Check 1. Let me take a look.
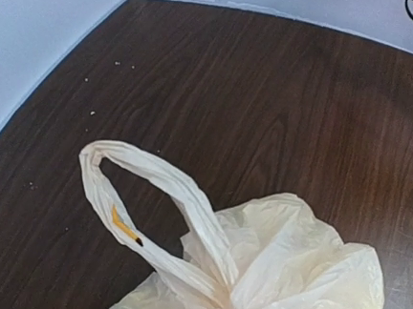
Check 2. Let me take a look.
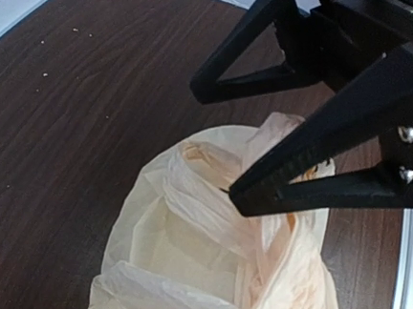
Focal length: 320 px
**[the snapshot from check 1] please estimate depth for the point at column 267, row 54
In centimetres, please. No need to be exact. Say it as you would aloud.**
Forty-nine centimetres.

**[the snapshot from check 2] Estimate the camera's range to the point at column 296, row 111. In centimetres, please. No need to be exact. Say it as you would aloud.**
Forty-four centimetres.

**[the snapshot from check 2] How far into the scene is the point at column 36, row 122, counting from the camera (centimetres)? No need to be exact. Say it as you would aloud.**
Thirty-eight centimetres.

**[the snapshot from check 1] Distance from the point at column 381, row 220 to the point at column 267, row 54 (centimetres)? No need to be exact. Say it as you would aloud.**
Thirty-one centimetres.

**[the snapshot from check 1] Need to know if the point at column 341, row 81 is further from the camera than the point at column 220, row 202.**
Yes.

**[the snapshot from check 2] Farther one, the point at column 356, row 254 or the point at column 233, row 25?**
The point at column 233, row 25.

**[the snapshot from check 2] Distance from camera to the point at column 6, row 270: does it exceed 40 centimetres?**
No.

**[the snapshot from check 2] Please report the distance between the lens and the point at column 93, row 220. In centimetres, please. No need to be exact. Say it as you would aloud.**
Thirty-two centimetres.

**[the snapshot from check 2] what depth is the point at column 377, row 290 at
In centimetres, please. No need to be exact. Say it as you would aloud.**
Thirty centimetres.

